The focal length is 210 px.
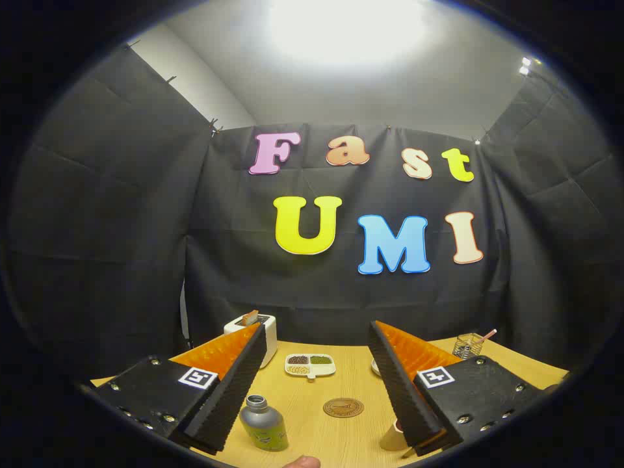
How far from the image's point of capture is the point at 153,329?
0.67 metres

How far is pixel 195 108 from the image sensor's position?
39.94 inches

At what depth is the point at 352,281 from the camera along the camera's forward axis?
2.869 feet

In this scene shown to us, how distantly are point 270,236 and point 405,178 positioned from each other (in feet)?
2.57

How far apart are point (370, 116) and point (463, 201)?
1.61m

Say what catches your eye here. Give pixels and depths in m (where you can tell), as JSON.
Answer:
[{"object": "wire pen holder", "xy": [469, 344]}, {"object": "green grey bottle", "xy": [263, 424]}, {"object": "pale cup", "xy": [392, 437]}, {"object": "white toaster", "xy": [272, 338], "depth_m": 0.627}, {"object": "round brown coaster", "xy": [342, 408]}]

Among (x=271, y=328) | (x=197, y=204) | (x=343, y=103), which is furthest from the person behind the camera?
(x=343, y=103)

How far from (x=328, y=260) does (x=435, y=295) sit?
535 mm

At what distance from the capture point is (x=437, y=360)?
0.08 meters

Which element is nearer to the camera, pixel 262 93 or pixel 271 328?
pixel 271 328

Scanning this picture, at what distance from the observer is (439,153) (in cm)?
108.9

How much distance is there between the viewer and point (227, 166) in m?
1.11

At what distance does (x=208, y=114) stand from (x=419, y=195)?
1817 millimetres

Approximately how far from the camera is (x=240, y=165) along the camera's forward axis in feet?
3.62

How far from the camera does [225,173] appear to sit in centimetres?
109.2

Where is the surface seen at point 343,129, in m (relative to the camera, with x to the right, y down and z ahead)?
(0.190, -0.752, 1.177)

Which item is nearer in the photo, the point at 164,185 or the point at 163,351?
the point at 163,351

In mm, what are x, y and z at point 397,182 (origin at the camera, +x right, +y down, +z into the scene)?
(445, -316, 1028)
